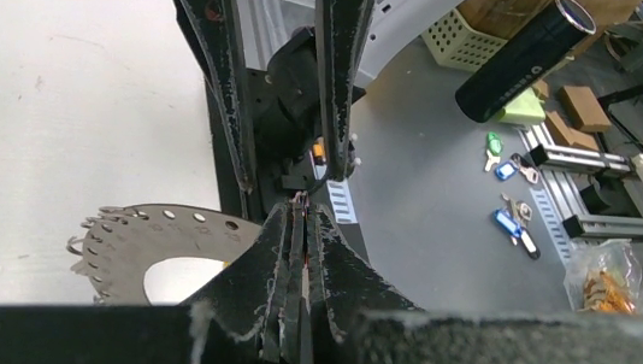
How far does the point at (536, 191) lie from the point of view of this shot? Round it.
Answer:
About 80 cm.
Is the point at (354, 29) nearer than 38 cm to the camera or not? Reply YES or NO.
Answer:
YES
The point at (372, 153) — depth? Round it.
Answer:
Estimated at 67 cm.
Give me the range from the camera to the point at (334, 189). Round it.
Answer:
It's 60 cm away.
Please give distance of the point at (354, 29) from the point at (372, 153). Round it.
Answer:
roughly 52 cm
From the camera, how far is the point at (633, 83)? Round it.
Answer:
361 cm from the camera.
